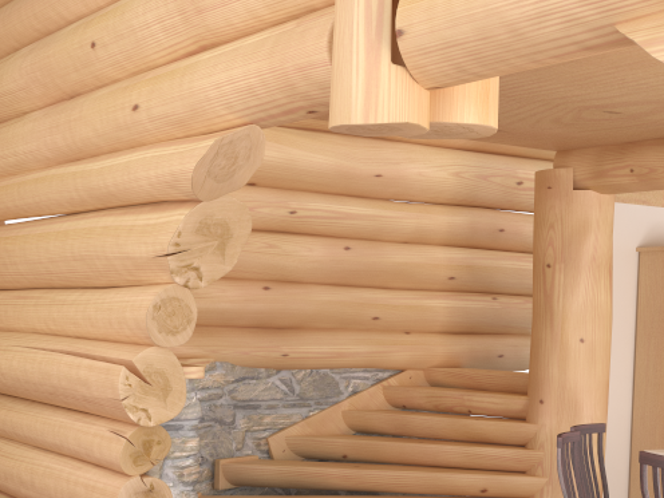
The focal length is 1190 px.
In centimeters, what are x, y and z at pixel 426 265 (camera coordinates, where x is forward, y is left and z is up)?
(942, -73, -14)

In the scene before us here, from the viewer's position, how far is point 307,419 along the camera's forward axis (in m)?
8.84

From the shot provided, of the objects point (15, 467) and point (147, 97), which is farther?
point (15, 467)

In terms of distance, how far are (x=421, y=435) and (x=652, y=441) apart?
166 cm

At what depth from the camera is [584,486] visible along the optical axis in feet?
19.6

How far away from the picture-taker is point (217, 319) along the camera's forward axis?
835 centimetres

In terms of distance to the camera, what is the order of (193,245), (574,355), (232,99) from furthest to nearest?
(574,355) > (193,245) > (232,99)

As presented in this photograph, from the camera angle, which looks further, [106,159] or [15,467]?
[15,467]

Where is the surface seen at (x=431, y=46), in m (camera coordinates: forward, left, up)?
(4.63, -0.37, 0.76)

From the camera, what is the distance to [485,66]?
14.9 ft

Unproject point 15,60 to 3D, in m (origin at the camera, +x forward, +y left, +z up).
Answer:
(8.24, 2.21, 1.31)

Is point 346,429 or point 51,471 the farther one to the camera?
point 346,429

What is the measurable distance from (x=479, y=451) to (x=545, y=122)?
96.7 inches

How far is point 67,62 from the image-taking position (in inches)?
294

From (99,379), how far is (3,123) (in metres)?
2.70

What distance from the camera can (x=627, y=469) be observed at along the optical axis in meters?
8.95

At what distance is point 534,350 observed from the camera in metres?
8.59

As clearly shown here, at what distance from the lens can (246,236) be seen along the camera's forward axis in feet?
21.7

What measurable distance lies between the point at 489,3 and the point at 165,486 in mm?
3529

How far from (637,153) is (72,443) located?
13.4 ft

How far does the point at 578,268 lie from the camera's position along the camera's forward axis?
845 centimetres

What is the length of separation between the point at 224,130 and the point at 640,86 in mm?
2116

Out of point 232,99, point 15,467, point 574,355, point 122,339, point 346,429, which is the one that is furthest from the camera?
point 346,429
